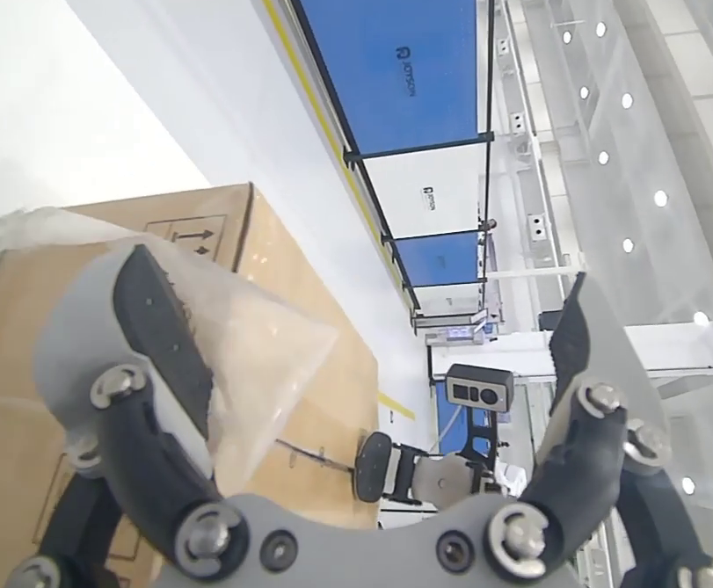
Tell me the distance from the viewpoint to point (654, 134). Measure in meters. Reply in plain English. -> Somewhere near 4.98 m.
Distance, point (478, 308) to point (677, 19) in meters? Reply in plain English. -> About 4.13 m.
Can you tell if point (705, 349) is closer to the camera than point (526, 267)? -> yes
